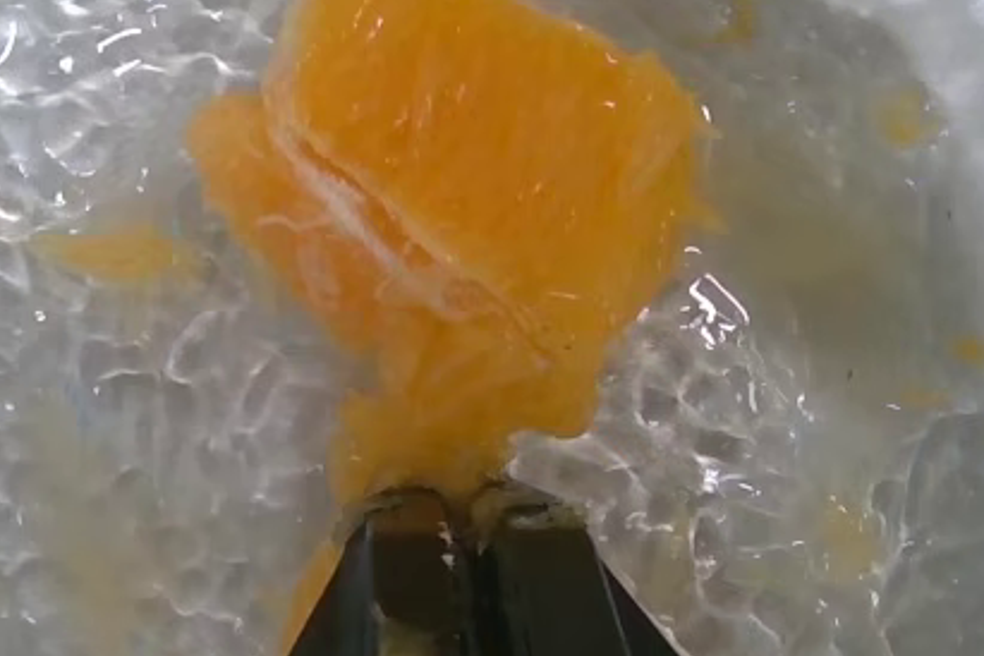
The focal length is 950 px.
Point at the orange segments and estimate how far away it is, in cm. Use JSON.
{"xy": [460, 166], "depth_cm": 8.0}
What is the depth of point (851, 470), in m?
0.101
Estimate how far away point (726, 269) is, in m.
0.098
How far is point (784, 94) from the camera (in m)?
0.092
